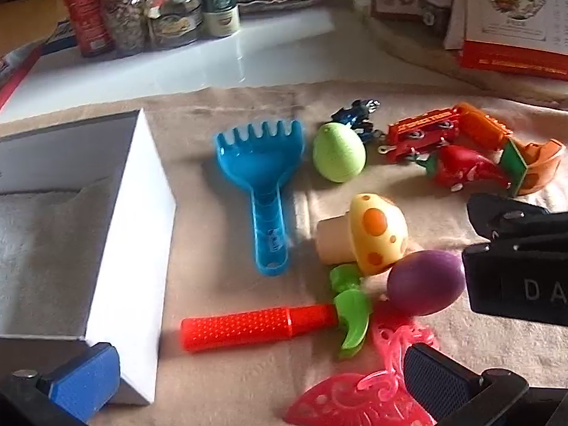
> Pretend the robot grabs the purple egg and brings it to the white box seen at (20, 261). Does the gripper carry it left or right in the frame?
left
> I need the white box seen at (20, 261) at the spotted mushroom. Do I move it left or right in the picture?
right
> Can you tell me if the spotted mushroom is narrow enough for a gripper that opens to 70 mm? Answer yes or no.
yes
